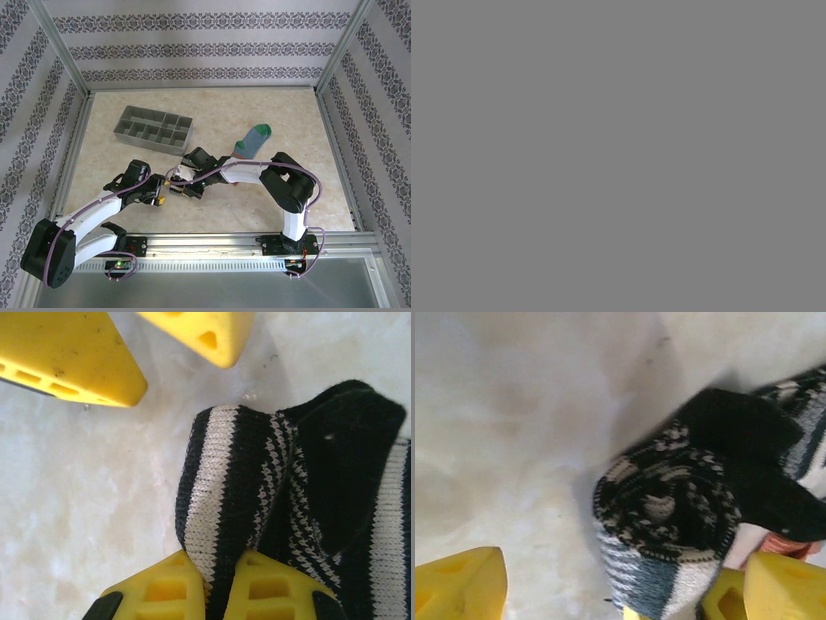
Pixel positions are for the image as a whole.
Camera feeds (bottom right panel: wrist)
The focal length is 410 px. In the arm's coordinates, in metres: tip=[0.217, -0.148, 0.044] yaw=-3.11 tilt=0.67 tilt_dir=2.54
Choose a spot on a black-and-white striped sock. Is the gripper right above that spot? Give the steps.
Black-and-white striped sock: at (660, 517)
Where the gripper would land: (561, 469)
Error right in the image ≈ 0.018 m
Error up in the image ≈ -0.008 m
Image right, in the arm's axes = (cos(yaw), sin(yaw)) = (cos(-3.11), sin(-3.11)) = (-1.000, -0.032)
Image up, in the arm's axes = (-sin(yaw), cos(yaw)) = (0.032, -1.000)
Move = error right * image right + error up * image up = 0.018 * (-1.000, -0.032) + (-0.008) * (0.032, -1.000) = (-0.018, 0.007) m
Target = tip + move = (0.217, -0.148) + (-0.018, 0.007) = (0.199, -0.141) m
Length of the move = sqrt((-0.018)^2 + 0.007^2) = 0.019 m
Lined up (within 0.02 m)? 0.019 < 0.02, so yes
